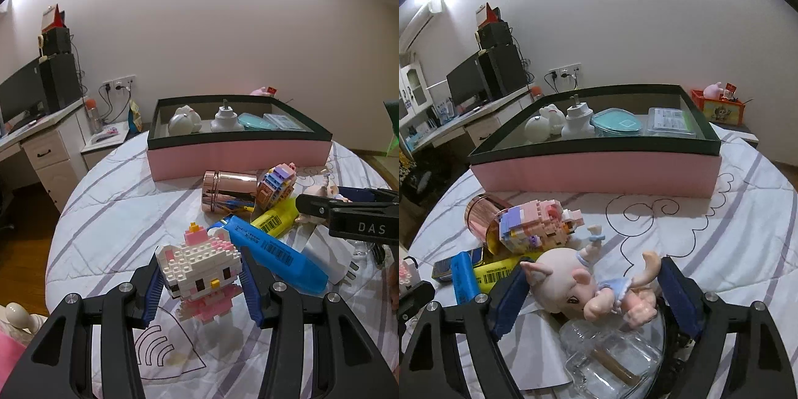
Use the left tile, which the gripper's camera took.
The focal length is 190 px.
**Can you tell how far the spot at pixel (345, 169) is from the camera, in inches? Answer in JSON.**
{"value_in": 9.9}

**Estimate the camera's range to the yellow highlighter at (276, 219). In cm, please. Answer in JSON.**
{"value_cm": 17.0}

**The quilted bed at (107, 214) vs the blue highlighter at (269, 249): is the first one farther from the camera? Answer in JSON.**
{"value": true}

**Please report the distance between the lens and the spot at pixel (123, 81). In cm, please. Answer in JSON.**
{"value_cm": 104.4}

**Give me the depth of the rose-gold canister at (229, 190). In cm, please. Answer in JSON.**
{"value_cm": 17.2}

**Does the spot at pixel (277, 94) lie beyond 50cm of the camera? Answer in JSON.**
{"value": true}

